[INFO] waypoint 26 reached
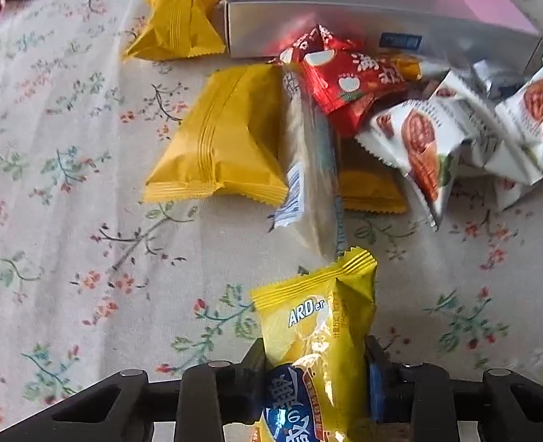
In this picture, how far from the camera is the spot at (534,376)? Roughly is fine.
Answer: 15 cm
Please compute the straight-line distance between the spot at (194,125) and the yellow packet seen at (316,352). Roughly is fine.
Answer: 12 cm
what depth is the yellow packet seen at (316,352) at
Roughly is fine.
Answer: 12 cm
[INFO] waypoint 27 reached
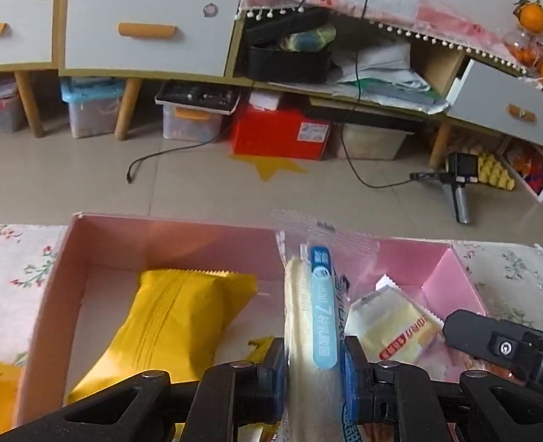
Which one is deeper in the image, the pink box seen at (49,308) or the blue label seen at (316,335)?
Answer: The pink box
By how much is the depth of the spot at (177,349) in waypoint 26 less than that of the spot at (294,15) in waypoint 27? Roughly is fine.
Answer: 58 cm
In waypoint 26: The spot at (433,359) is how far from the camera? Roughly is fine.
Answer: 16 cm
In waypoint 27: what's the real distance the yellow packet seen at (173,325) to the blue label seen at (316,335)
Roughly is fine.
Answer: 7 cm
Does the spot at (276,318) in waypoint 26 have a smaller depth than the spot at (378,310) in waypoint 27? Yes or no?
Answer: Yes
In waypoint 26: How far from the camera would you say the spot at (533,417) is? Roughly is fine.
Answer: 7 cm
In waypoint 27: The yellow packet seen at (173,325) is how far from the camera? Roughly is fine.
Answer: 17 cm
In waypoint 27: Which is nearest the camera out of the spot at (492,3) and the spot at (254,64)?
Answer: The spot at (254,64)
